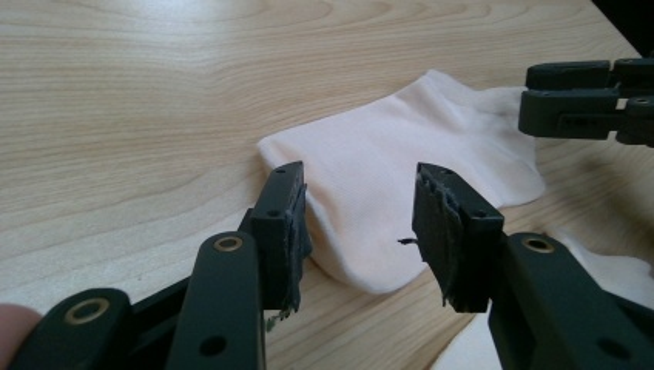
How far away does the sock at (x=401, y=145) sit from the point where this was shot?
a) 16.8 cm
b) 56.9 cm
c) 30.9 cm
a) 16.8 cm
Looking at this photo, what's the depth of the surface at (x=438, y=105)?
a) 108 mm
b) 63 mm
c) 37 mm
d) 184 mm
d) 184 mm
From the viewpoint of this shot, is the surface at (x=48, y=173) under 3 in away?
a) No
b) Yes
a) No
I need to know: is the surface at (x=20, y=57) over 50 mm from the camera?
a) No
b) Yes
b) Yes
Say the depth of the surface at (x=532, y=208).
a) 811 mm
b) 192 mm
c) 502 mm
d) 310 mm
b) 192 mm
